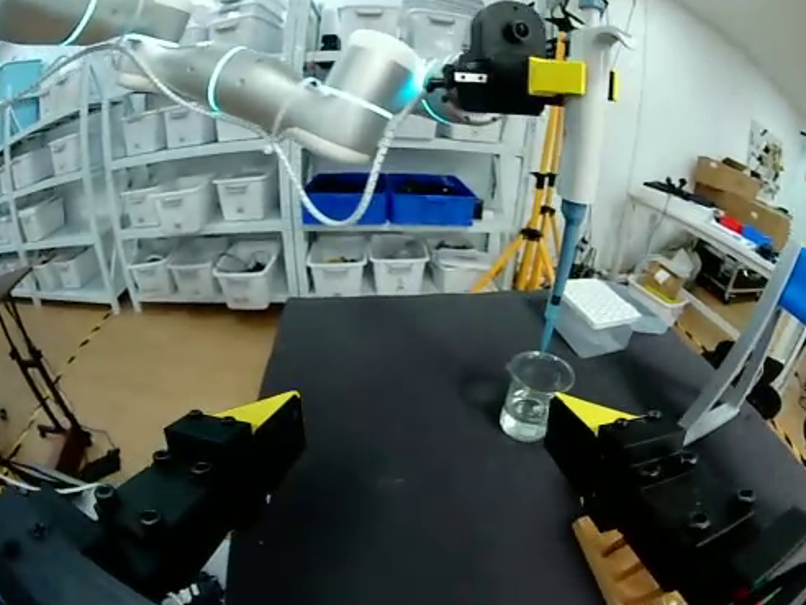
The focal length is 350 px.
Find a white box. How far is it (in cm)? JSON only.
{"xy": [335, 277], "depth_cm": 172.3}
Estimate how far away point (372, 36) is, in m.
0.335
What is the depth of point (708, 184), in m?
2.267
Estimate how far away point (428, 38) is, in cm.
135.8
